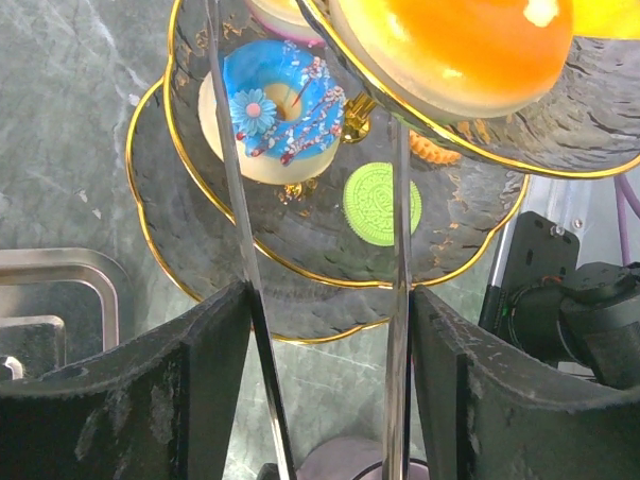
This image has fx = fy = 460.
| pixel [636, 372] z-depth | 262 mm |
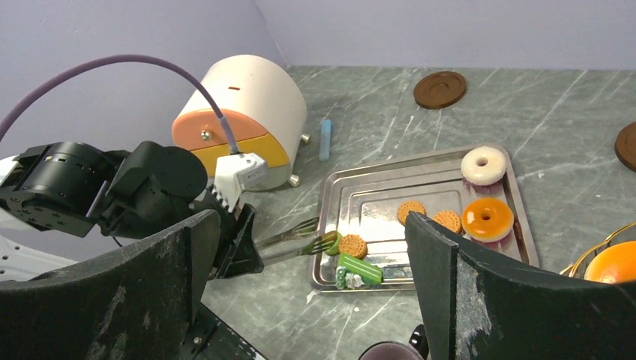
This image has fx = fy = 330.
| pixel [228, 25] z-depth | 900 mm |
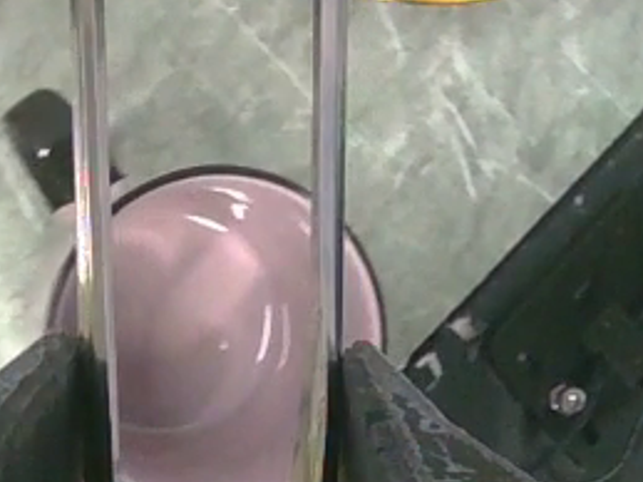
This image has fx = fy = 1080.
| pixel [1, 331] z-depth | 333 mm |
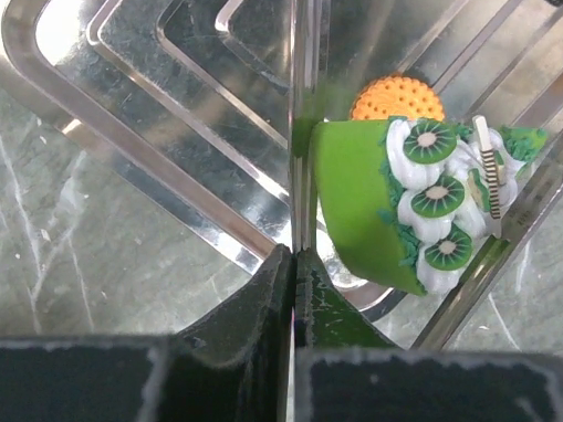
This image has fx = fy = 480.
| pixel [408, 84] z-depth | 237 mm |
